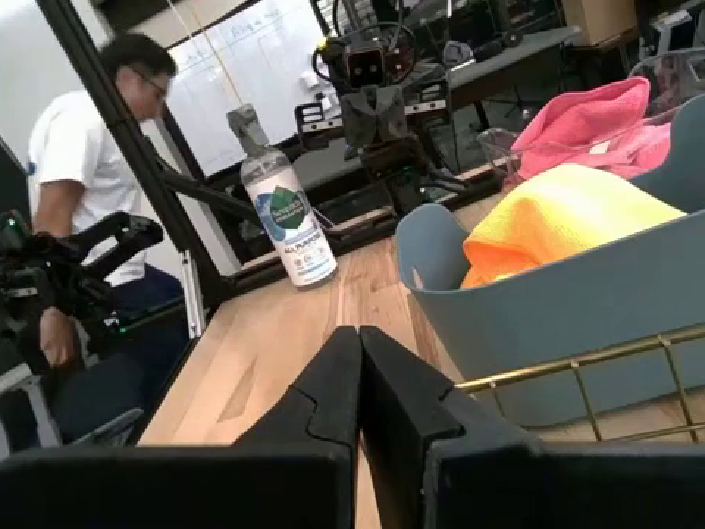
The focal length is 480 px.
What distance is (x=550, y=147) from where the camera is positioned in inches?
23.46

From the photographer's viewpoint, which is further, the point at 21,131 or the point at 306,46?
the point at 306,46

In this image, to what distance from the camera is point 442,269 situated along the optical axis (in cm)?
41.6

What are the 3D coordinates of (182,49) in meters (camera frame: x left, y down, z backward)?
(1.244, -1.577, -3.402)

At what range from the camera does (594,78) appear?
2.409 meters

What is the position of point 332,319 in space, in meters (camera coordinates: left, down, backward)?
(0.025, 0.067, -0.581)

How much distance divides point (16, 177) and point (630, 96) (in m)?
3.138

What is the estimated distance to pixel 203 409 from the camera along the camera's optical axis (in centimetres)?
50.7

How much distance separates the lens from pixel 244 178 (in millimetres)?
657

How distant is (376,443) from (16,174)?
3.305 meters

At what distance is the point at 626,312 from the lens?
10.26 inches

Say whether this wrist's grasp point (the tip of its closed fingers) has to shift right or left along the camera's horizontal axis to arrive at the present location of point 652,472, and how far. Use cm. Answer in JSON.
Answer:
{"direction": "right", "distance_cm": 1.9}

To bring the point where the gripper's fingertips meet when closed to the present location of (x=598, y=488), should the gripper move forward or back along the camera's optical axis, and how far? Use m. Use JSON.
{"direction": "back", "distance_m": 0.073}

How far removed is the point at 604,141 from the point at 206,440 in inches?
20.74

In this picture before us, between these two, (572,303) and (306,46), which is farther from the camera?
(306,46)

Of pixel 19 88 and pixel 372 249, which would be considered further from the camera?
pixel 19 88

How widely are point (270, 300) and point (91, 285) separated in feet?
1.152

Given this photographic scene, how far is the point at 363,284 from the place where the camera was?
64.4 cm

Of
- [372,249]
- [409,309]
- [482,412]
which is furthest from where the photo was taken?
[372,249]

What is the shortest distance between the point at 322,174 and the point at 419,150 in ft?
1.606

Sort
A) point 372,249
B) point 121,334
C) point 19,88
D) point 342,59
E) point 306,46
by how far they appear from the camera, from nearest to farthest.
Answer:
point 342,59
point 372,249
point 121,334
point 19,88
point 306,46

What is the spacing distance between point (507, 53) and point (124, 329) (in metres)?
1.034

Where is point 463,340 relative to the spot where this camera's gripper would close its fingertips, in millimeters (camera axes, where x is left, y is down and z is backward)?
(-61, 25, -173)

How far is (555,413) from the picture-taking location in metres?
0.302

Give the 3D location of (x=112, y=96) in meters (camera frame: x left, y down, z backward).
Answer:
(0.367, -0.257, -0.702)

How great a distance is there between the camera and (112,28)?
3.464 metres

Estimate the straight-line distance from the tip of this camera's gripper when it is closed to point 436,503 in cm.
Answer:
5.4
